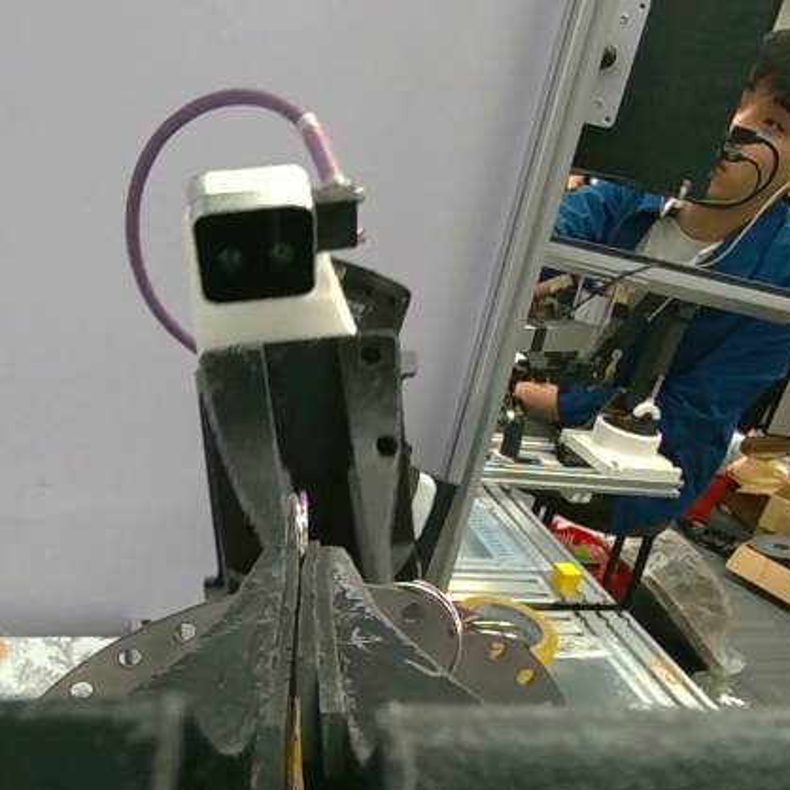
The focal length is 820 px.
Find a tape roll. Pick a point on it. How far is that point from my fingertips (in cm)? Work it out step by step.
Where the fingertips would meet: at (309, 565), depth ~ 14.9 cm
Tape roll: at (520, 615), depth ~ 86.4 cm
Ahead = object depth - fingertip depth = 86.4 - 14.9 = 71.5 cm
Right of the fingertips ~ 21.4 cm
Down from the fingertips ~ 14.4 cm
Total distance = sqrt(ahead**2 + right**2 + down**2) = sqrt(71.5**2 + 21.4**2 + 14.4**2) = 76.0 cm
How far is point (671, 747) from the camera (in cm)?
3.2
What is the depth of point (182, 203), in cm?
64.9
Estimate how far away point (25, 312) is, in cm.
65.5
